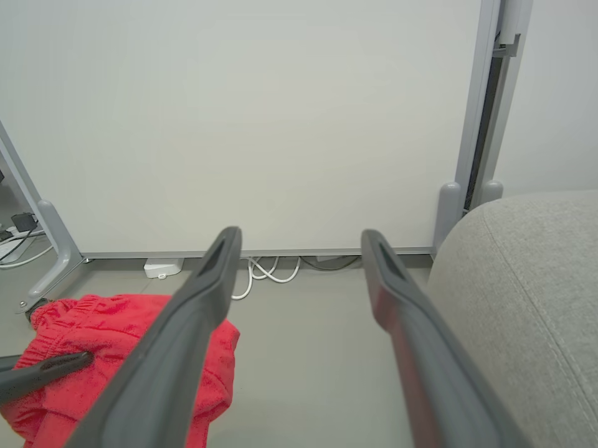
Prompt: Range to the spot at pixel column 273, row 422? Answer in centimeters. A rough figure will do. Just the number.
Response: 49

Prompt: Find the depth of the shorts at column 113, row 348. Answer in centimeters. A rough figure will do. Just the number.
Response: 21

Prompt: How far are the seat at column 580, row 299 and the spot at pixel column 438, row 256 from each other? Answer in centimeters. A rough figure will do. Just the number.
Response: 20

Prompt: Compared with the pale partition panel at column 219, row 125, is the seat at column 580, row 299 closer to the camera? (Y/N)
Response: Y

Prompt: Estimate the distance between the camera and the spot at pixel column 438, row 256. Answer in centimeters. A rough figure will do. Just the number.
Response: 41

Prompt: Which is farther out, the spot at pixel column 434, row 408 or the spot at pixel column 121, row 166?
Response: spot at pixel column 121, row 166

